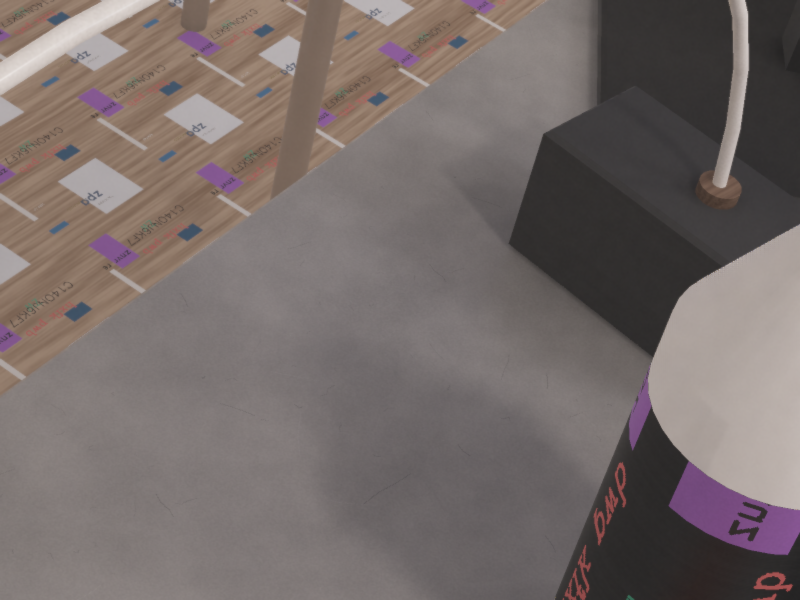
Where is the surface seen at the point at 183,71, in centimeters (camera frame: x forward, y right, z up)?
(192.8, -22.4, 23.6)

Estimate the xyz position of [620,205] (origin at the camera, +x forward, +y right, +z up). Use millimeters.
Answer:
(656, 78, 33)

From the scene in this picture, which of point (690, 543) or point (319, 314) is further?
point (319, 314)

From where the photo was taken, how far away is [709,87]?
2.601ft

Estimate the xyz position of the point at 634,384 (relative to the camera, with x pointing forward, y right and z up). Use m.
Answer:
(0.666, 0.084, -0.030)

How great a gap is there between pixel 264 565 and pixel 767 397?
186 mm

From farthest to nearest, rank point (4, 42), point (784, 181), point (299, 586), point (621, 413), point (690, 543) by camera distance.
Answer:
point (4, 42), point (784, 181), point (621, 413), point (299, 586), point (690, 543)

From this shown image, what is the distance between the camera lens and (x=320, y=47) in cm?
154.9

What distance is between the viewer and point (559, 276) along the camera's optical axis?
27.28 inches

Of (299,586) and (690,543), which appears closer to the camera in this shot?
(690,543)

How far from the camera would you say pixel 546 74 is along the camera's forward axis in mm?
794

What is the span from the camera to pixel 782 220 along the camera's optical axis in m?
0.656

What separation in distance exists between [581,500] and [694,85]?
0.242m

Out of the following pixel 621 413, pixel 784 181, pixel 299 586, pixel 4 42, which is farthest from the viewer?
pixel 4 42

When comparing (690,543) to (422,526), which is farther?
(422,526)

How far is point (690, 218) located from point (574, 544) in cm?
12.4

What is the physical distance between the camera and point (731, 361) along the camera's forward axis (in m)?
0.462

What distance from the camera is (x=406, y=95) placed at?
1.973 meters

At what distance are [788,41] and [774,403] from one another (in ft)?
1.300

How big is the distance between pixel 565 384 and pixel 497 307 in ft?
0.137

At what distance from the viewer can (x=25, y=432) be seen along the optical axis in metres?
0.595

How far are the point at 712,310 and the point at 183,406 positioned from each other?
212 mm

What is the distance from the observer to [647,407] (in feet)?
1.613
